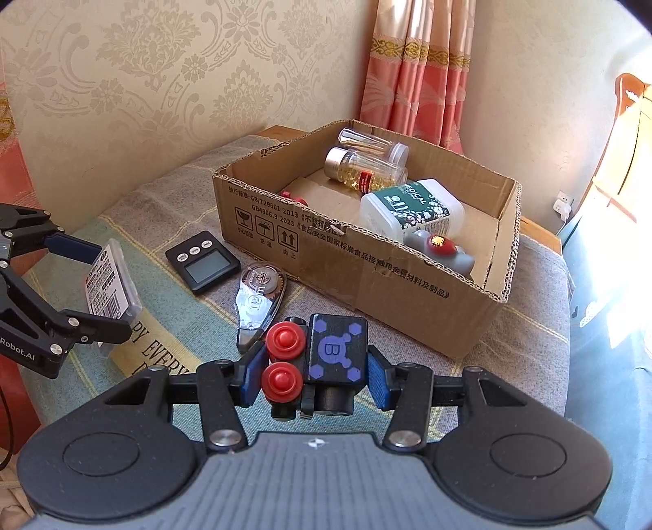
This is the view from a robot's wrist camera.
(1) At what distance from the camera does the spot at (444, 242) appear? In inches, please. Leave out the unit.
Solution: 7.2
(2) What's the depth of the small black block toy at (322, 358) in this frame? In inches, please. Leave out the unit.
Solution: 5.0
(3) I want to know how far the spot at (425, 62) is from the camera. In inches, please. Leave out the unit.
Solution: 26.5
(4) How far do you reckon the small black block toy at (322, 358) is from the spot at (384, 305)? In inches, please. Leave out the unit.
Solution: 4.2
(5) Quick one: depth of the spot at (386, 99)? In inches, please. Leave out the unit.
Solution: 30.0
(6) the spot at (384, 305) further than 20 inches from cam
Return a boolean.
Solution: False
